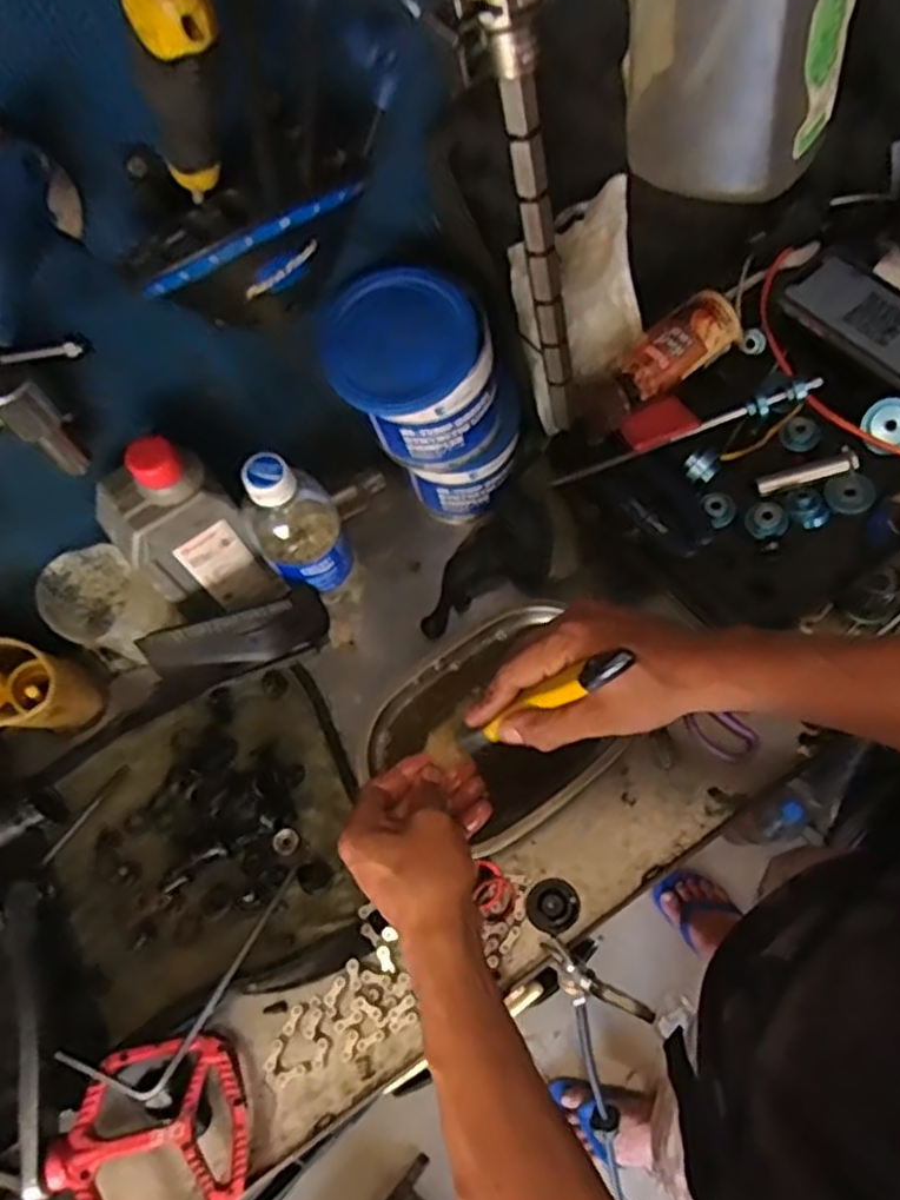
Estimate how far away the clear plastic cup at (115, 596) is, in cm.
59.9
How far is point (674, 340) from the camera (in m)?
0.618
